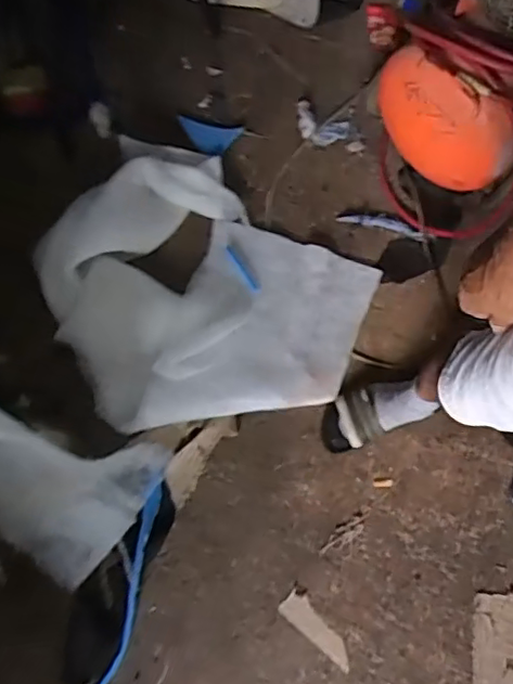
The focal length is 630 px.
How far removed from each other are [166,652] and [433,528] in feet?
1.735

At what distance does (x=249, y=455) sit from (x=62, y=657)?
0.477 meters

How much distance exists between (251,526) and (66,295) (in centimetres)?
55.1

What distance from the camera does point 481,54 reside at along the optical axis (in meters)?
0.979

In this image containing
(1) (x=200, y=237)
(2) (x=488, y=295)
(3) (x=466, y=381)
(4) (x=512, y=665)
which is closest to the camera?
(2) (x=488, y=295)

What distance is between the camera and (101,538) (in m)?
1.115

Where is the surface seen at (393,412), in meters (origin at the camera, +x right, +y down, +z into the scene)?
(0.252, 0.130, 1.142)

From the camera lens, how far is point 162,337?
1.210 meters

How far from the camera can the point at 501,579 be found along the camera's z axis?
3.659ft

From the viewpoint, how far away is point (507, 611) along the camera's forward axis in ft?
3.592

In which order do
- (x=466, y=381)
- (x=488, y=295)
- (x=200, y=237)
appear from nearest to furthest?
1. (x=488, y=295)
2. (x=466, y=381)
3. (x=200, y=237)

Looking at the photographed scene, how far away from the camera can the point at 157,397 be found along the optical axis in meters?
1.132

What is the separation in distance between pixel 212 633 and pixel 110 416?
16.86 inches

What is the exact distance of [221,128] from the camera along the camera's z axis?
1351 mm

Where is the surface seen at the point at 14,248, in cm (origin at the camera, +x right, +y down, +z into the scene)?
(-54.6, -21.0, 145.1)

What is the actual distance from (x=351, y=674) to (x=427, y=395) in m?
0.514

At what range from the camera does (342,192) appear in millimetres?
1307

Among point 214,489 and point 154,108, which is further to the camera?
point 154,108

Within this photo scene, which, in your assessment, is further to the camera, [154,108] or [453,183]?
[154,108]

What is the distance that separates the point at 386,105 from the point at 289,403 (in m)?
0.574

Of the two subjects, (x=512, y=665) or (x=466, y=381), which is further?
(x=512, y=665)

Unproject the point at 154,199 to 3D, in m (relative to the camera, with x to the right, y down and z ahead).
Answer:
(-0.199, -0.279, 1.251)

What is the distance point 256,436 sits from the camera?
3.894 ft
